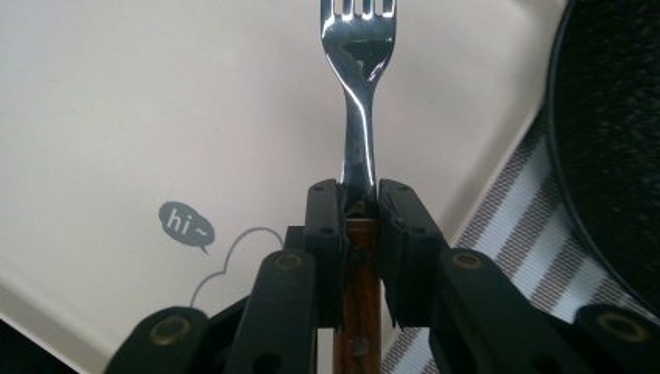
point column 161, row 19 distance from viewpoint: 17.4 cm
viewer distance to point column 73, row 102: 17.8 cm
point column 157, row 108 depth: 17.4 cm
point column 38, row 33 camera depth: 18.1 cm
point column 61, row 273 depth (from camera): 17.8 cm
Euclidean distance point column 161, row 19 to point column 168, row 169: 7.8 cm
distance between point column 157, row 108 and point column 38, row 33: 8.0 cm
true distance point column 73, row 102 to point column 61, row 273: 9.1 cm
